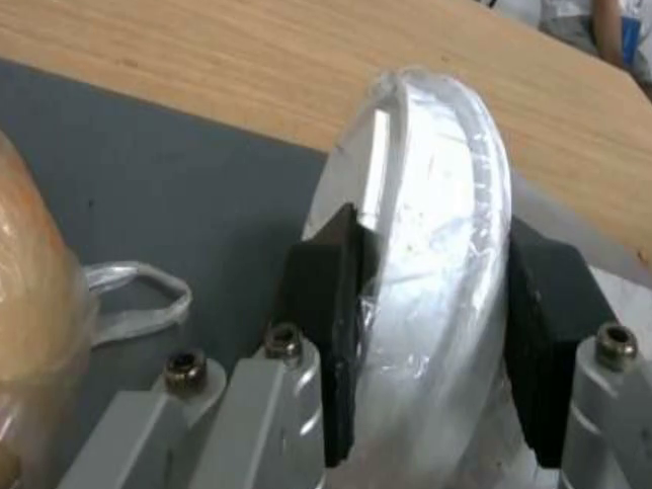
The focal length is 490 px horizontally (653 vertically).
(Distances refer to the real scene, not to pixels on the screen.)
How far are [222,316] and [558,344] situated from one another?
108 mm

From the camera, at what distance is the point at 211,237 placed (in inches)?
6.98

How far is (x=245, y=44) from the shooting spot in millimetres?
259

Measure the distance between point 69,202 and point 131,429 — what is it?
0.370 feet

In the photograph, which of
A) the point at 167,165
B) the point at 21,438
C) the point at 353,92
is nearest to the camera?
the point at 21,438

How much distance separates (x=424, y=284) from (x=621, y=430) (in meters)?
0.04

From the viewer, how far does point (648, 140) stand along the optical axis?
40.7 cm

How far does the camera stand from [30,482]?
4.51 inches

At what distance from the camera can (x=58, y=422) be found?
0.397ft

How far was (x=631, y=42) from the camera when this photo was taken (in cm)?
133.6

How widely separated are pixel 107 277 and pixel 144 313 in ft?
0.04

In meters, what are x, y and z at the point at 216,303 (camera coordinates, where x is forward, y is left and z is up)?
(0.163, 0.035, -0.014)

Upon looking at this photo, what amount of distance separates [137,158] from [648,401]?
0.562 feet

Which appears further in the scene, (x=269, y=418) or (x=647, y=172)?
(x=647, y=172)

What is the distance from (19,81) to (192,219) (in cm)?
7.5

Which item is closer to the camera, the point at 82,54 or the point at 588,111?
the point at 82,54

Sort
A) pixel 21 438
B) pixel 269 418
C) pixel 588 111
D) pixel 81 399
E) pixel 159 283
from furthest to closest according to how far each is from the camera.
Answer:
pixel 588 111
pixel 159 283
pixel 81 399
pixel 21 438
pixel 269 418

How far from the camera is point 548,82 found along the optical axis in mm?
393

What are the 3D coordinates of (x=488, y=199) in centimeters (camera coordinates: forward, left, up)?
(10.6, -3.6, 0.7)

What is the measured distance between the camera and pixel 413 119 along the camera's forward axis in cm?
11.1

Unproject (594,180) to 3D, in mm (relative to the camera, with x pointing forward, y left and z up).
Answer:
(318, -185, 33)

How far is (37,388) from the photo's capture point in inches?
4.37
